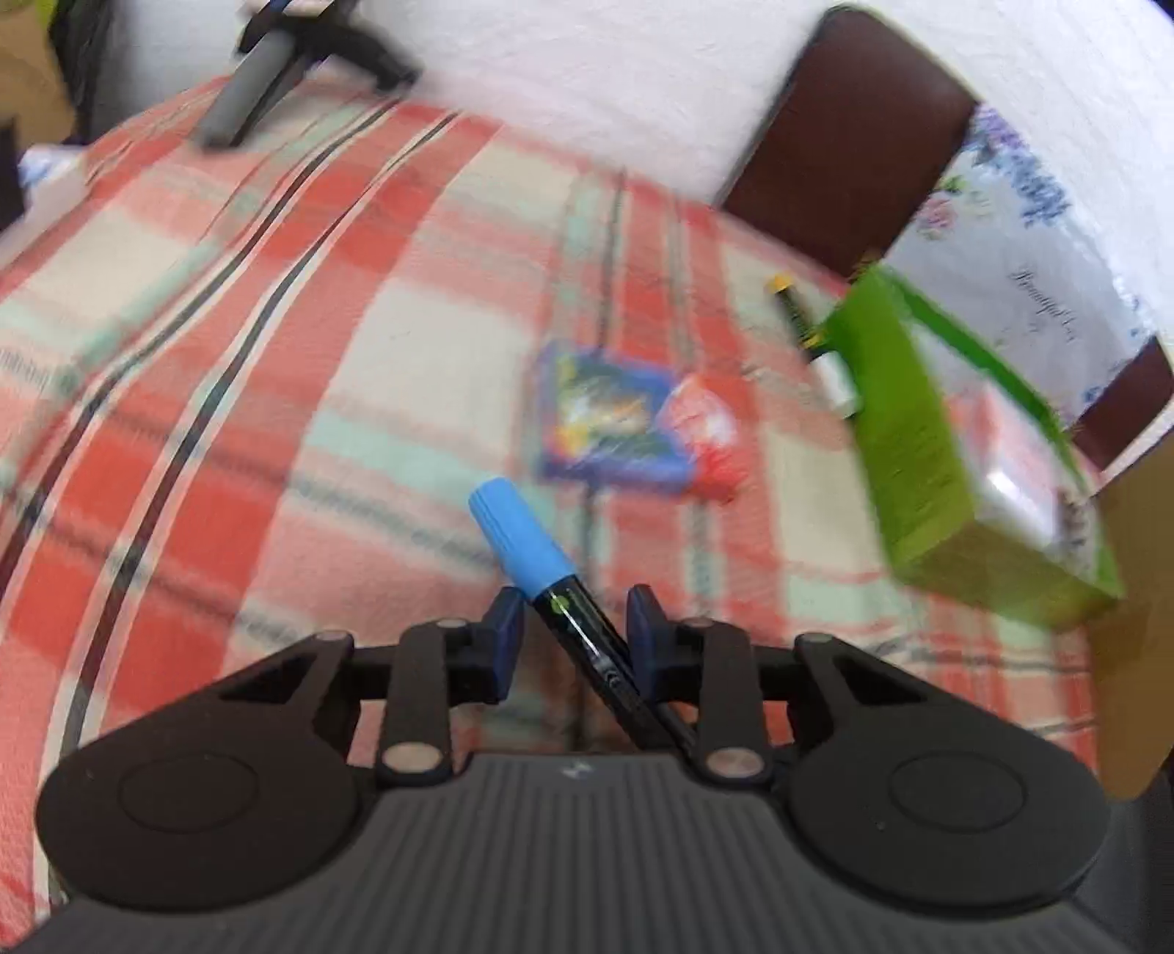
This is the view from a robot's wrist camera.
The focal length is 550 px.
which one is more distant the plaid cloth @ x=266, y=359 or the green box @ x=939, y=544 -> Looks like the green box.
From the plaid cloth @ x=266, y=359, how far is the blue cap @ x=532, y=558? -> It's about 5.1 inches.
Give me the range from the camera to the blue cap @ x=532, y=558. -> Maybe 6.2 inches.
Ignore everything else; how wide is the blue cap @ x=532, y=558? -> About 0.6 inches.
